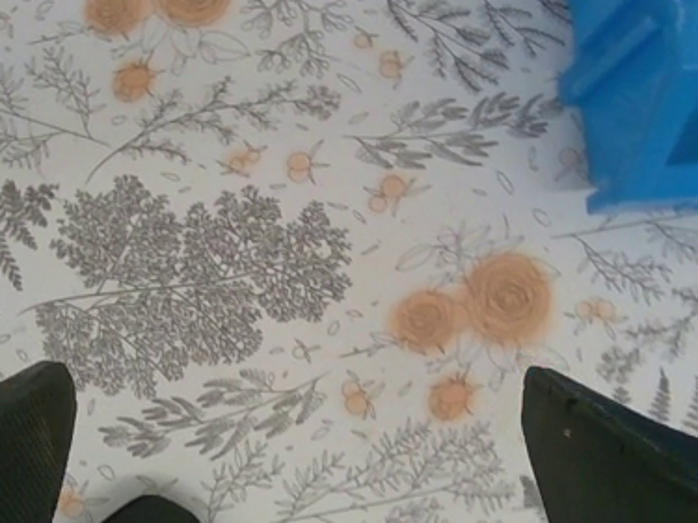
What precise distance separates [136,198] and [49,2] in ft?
0.365

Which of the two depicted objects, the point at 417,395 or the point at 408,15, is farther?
the point at 408,15

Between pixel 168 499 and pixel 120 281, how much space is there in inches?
4.18

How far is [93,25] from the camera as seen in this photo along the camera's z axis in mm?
363

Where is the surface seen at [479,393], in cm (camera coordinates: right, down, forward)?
(6.2, 6.4, 35.7)

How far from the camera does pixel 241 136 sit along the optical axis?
14.27 inches

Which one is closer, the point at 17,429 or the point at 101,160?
the point at 17,429

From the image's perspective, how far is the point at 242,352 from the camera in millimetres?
349

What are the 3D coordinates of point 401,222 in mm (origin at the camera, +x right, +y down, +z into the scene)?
(25, -19, 364)

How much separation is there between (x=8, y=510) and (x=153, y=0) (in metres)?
0.315

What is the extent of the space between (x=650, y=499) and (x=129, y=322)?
285 mm

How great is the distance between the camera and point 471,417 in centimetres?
35.5

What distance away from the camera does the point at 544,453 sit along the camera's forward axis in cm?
14.0

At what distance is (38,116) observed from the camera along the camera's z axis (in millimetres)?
354

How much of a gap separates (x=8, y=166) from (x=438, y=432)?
248 millimetres

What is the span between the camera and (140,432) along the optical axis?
34.0cm

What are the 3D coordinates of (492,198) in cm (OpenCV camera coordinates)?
(7.0, -3.1, 37.0)

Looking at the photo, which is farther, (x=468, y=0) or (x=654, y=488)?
(x=468, y=0)

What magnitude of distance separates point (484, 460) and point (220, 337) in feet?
0.460

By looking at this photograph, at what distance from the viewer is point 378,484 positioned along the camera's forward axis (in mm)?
347

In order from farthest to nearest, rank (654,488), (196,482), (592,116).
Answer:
1. (592,116)
2. (196,482)
3. (654,488)

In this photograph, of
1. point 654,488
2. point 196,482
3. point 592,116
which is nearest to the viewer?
point 654,488

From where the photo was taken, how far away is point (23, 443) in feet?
0.369
